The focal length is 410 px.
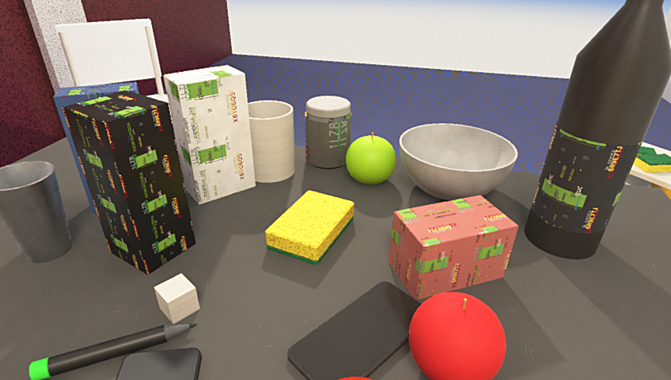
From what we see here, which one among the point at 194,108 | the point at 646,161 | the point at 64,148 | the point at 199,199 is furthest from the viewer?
the point at 646,161

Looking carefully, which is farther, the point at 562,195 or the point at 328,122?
the point at 328,122

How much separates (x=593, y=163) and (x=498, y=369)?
0.846 ft

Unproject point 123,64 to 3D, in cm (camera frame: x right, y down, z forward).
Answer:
(-109.2, -64.7, 213.8)

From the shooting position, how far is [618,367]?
0.38 m

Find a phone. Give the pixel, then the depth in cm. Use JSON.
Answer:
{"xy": [357, 336], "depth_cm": 39.9}

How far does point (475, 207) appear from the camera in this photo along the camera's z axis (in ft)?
1.57

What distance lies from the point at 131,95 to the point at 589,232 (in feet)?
1.80

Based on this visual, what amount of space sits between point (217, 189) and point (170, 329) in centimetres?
26.1

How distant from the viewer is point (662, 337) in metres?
0.41

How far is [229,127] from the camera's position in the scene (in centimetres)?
58.8

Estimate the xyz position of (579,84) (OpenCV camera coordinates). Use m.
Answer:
(0.259, -0.112, 0.440)

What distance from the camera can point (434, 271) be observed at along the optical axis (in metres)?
0.44

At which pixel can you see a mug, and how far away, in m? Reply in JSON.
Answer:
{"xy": [272, 140], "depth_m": 0.636}

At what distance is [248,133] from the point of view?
24.09 inches

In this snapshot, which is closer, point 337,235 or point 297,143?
point 337,235

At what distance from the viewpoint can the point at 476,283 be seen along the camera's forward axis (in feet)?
1.55

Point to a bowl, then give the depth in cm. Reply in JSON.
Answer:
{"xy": [456, 155], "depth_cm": 70.4}

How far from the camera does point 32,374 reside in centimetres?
35.4

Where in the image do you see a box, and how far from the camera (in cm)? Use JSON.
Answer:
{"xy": [212, 131], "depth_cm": 57.5}

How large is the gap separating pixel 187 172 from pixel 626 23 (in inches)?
22.05
